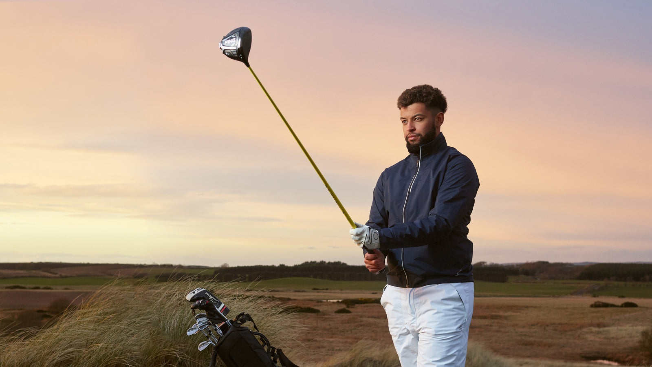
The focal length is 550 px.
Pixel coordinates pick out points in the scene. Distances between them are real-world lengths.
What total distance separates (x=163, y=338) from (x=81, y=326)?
0.98 meters

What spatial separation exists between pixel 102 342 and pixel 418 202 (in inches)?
182

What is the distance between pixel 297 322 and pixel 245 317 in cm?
221

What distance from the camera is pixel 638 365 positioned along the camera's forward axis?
30.4 feet

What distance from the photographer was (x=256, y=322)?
7.91 m

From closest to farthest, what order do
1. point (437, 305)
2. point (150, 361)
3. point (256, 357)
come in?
point (437, 305)
point (256, 357)
point (150, 361)

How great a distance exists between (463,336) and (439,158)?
117cm

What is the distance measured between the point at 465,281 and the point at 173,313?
502 cm

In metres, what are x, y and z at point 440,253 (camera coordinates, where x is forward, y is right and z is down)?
(3.54, 0.73, 0.45)

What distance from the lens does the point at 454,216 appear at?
135 inches

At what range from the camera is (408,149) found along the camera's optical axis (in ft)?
13.0

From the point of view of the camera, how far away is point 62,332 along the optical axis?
6809 mm

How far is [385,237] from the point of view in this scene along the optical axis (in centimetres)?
324

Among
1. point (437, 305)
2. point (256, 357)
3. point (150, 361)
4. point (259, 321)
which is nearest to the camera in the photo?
point (437, 305)

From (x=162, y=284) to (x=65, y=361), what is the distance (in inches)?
76.5

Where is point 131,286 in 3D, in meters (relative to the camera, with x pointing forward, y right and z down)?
(8.11, -2.84, 1.50)

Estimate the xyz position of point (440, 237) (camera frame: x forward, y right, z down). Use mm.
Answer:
(3361, 693, 327)

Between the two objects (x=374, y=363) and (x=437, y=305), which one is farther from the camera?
(x=374, y=363)

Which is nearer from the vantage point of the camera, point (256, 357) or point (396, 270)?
point (396, 270)

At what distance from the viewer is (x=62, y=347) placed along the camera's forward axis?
646cm

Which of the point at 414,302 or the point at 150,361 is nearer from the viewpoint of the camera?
the point at 414,302

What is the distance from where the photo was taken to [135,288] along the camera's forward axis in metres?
8.06

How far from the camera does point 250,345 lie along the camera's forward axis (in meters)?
4.90
